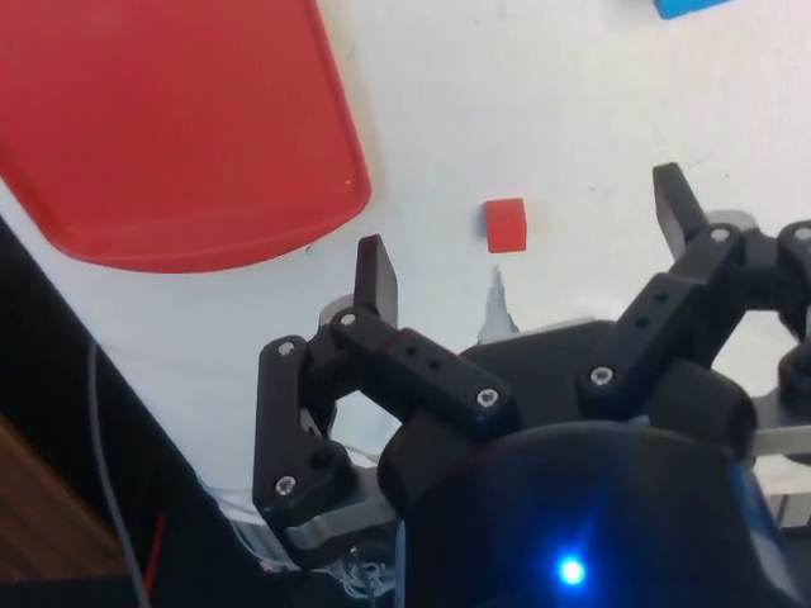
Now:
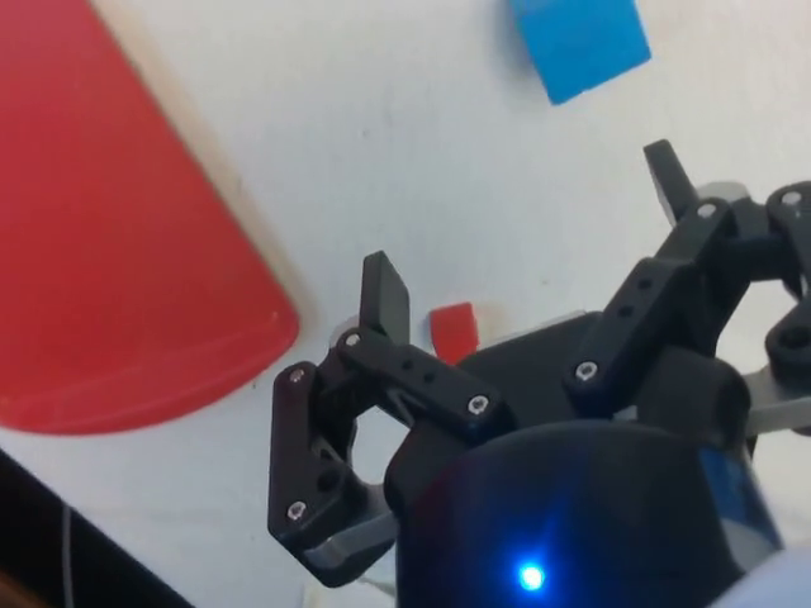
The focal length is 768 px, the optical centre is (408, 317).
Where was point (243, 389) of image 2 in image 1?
[299, 251]
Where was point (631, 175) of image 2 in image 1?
[693, 103]
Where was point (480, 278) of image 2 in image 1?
[538, 177]
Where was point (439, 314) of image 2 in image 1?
[493, 205]
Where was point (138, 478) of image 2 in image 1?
[173, 325]
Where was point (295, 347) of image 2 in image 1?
[356, 218]
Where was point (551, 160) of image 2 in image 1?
[630, 76]
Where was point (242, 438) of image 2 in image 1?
[281, 300]
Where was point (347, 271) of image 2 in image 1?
[423, 152]
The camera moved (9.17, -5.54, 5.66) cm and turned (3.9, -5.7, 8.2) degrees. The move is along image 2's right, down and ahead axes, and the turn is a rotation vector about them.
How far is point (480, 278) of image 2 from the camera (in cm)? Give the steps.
Match in image 1: (538, 177)
Lens distortion: small
With the camera's turn undone = (538, 177) rotated by (-3.9, 5.7, -8.2) degrees = (598, 205)
Disparity in x = 598 - 480 = 118 px
Pixels from centre = 598 - 408 = 190 px
Depth = (focal length * move right - pixels from centre * move ahead) / disparity = (768 * 9.17 - 190 * 5.66) / 118 = (7042.56 - 1075.4) / 118 = 5967.16 / 118 = 50.6 cm
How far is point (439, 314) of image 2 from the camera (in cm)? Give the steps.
Match in image 1: (493, 205)
Lens distortion: small
With the camera's turn undone = (493, 205) rotated by (-3.9, 5.7, -8.2) degrees = (557, 240)
Disparity in x = 557 - 439 = 118 px
Pixels from centre = 557 - 408 = 149 px
Depth = (focal length * move right - pixels from centre * move ahead) / disparity = (768 * 9.17 - 149 * 5.66) / 118 = (7042.56 - 843.34) / 118 = 6199.22 / 118 = 52.5 cm
